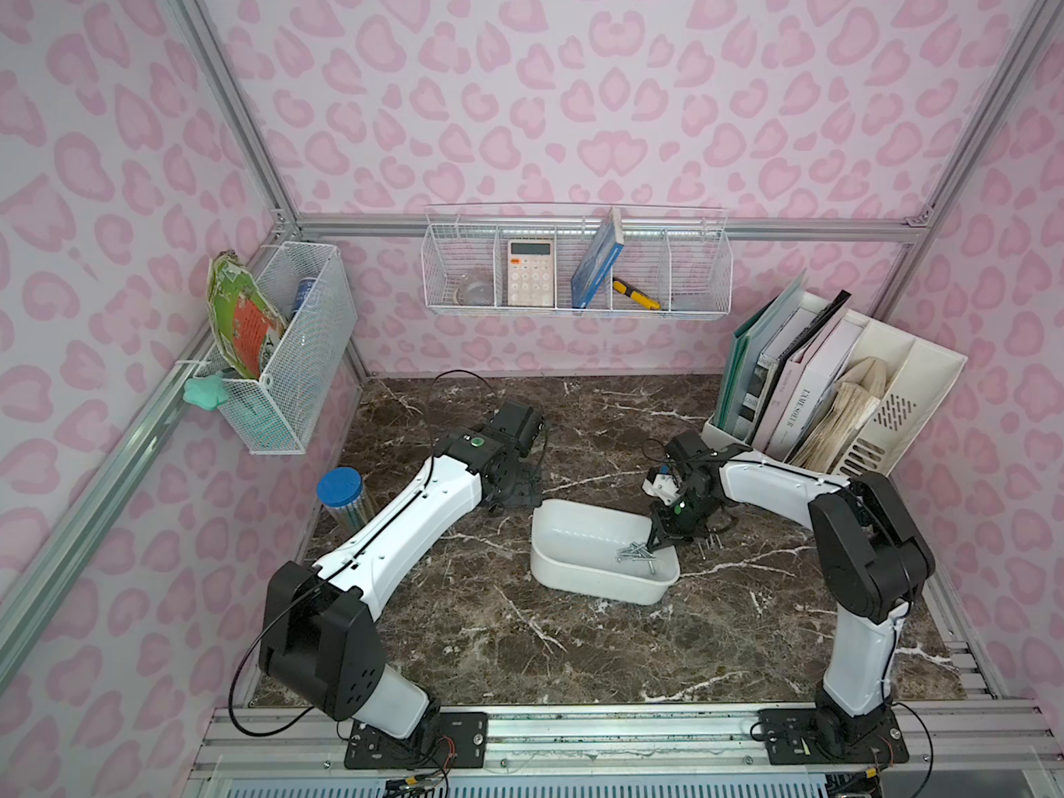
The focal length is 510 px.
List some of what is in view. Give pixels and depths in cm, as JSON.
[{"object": "green red snack bag", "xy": [248, 323], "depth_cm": 77.8}, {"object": "white pink calculator", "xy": [530, 262], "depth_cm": 96.4}, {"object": "pink white book", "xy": [810, 377], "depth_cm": 87.9}, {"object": "blue book", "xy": [603, 253], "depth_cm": 89.0}, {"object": "yellow utility knife", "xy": [618, 284], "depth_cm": 100.4}, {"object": "white mesh side basket", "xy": [274, 413], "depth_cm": 74.7}]
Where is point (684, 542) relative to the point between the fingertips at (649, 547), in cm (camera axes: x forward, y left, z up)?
-6.5, -5.0, 2.5
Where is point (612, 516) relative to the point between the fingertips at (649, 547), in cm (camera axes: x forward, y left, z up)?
-0.8, 6.7, 5.7
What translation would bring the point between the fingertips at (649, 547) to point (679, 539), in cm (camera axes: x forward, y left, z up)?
-7.5, -4.0, 3.3
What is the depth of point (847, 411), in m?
0.894
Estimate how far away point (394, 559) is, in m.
0.471
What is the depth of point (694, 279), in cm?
105.0
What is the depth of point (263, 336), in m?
0.813
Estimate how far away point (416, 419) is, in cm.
115.9
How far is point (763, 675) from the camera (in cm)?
80.6
